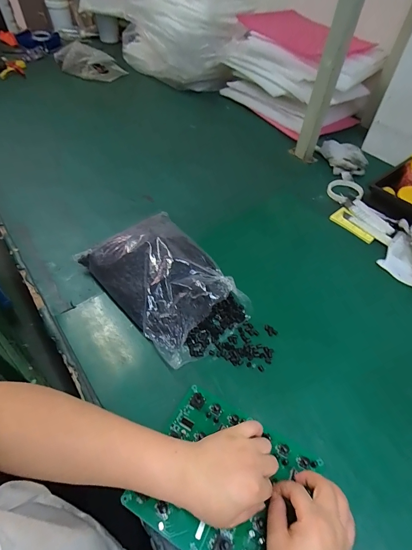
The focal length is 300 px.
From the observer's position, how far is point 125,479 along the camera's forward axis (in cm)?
29.8

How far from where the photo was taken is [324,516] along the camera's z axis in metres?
0.299

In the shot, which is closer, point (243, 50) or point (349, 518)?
point (349, 518)

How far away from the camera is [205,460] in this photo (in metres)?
0.316

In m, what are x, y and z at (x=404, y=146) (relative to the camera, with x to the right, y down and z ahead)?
(0.575, -0.371, 0.873)

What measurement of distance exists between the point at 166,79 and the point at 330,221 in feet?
3.189

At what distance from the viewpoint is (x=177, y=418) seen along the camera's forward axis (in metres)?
0.415

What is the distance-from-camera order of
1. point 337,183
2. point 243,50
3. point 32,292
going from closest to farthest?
point 32,292, point 337,183, point 243,50

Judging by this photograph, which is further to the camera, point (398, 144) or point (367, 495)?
point (398, 144)

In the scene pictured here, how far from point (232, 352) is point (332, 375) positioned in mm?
160

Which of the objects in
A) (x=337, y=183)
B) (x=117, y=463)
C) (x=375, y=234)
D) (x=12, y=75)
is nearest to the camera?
(x=117, y=463)

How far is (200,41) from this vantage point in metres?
1.016

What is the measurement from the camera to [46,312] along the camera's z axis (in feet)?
1.753

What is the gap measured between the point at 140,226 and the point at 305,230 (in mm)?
376

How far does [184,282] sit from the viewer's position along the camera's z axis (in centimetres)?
49.1

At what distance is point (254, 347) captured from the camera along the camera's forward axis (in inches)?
19.80

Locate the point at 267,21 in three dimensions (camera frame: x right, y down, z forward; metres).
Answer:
(0.227, -0.934, 1.112)

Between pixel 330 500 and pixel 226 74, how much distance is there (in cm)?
131.8

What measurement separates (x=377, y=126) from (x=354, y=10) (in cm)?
36.8

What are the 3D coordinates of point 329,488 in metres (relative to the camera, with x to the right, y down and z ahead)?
(0.136, 0.235, 0.330)

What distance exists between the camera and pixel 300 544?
0.282m

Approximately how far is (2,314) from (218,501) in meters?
1.113

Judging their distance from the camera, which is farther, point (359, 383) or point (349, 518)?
point (359, 383)
